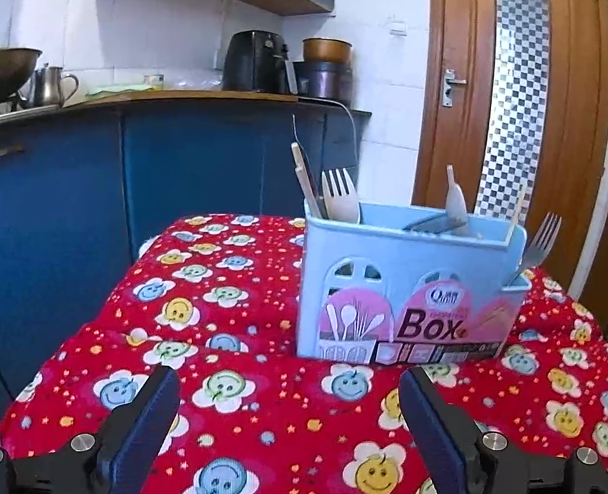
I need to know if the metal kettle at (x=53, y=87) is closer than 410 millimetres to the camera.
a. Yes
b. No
b. No
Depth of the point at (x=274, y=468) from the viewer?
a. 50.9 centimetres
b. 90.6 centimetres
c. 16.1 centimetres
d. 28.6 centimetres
c. 16.1 centimetres
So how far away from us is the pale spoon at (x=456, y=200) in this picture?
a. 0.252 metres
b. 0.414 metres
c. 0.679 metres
a. 0.252 metres
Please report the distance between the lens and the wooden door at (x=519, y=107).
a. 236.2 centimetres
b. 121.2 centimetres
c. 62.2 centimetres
b. 121.2 centimetres
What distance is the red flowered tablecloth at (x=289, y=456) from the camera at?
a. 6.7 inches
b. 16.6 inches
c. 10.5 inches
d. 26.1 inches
a. 6.7 inches
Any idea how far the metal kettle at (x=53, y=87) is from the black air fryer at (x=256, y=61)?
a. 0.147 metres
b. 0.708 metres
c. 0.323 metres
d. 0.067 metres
b. 0.708 metres
